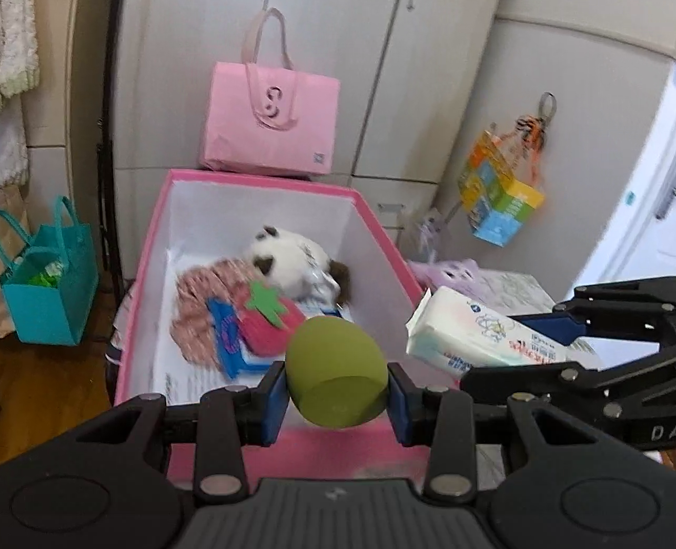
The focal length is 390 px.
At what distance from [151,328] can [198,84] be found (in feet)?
2.66

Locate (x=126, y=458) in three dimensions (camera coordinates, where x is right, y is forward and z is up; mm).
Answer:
(-42, 63, -36)

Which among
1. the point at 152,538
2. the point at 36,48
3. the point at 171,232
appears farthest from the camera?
the point at 36,48

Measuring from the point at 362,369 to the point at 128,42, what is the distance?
980 millimetres

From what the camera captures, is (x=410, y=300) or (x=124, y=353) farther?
(x=410, y=300)

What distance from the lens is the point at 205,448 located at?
0.07m

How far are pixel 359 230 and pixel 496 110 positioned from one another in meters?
0.93

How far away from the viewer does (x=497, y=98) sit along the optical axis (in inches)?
41.93

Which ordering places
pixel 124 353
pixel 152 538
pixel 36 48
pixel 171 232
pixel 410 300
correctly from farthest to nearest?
pixel 36 48 > pixel 171 232 > pixel 410 300 > pixel 124 353 > pixel 152 538

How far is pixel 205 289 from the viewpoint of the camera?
0.34 metres

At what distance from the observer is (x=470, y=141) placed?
1.20m

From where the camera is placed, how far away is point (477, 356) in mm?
158

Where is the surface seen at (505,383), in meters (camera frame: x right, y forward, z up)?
(0.069, 0.147, -0.044)

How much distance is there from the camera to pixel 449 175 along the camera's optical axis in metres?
1.30

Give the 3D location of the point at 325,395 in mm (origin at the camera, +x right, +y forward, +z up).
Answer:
(-4, 128, -41)

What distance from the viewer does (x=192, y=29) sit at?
76.6cm

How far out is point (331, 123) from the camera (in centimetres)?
92.7

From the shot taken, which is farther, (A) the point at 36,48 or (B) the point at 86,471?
(A) the point at 36,48

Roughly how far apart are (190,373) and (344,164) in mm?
965

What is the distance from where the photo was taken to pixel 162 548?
4.3cm

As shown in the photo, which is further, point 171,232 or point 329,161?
point 329,161

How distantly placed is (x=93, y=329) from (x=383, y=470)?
1.15m

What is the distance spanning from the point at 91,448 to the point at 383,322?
302 mm
